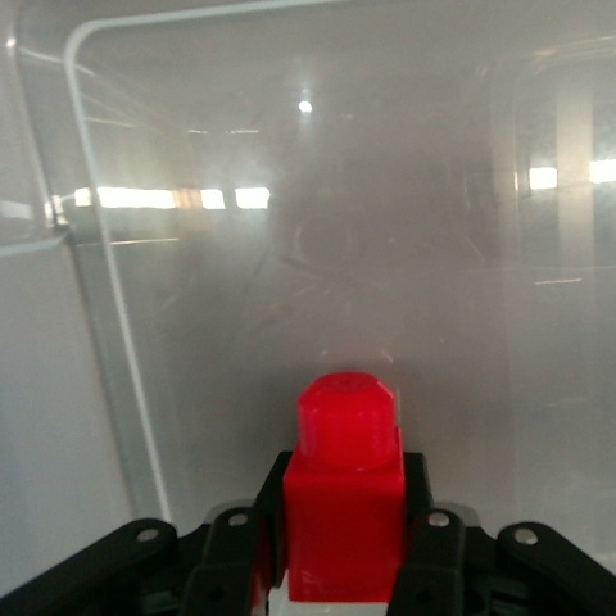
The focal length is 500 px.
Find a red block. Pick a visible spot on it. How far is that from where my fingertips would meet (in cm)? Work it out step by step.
Where the fingertips would meet: pixel (350, 501), depth ≈ 16.4 cm
Red block: pixel (345, 429), depth ≈ 12.7 cm
Ahead = object depth − fingertip depth = 12.7 − 16.4 = -3.7 cm
Right of the fingertips ≈ 0.1 cm
Down from the fingertips ≈ -3.3 cm
Total distance = √(ahead² + right² + down²) = √((-3.7)² + 0.1² + (-3.3)²) = 5.0 cm
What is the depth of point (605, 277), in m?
0.150
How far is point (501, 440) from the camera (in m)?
0.162
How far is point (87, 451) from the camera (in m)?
0.166
